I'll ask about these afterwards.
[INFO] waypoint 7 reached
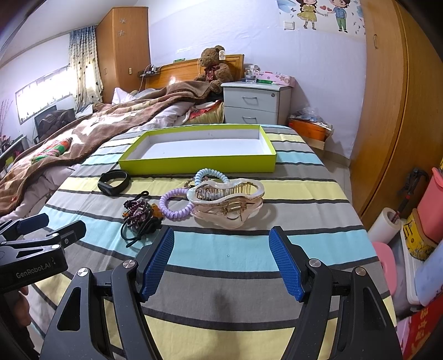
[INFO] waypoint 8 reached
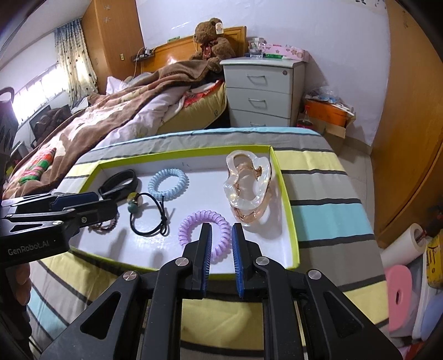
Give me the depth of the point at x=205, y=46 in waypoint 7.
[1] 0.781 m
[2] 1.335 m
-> 2
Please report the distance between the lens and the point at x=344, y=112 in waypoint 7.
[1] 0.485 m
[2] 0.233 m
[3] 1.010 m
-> 3
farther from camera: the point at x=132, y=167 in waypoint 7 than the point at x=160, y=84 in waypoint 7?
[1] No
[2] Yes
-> 1
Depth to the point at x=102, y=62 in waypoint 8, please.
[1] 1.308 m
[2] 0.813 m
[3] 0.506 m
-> 1
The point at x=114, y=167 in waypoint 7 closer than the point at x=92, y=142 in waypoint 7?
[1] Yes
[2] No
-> 1
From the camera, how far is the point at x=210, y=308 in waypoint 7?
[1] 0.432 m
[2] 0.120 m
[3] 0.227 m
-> 2
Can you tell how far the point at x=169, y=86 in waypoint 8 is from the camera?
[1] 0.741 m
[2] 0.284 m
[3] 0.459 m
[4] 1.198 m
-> 1
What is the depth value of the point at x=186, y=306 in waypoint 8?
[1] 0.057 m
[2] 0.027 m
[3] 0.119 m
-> 3
